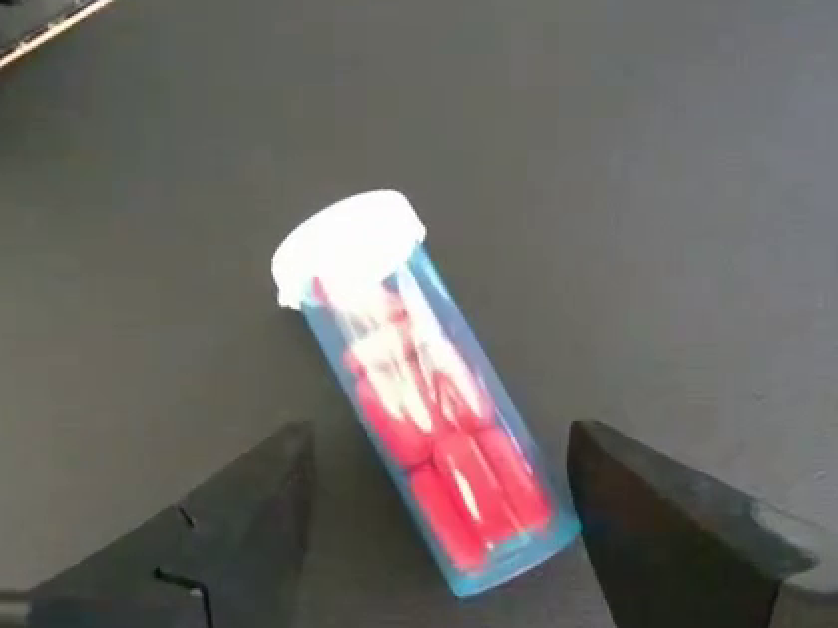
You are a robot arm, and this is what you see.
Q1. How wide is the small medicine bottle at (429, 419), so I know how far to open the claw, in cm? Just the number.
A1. 2.2

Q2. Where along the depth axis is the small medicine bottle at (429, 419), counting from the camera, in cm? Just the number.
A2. 10.1

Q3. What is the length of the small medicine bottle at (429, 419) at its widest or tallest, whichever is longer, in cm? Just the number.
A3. 6.6

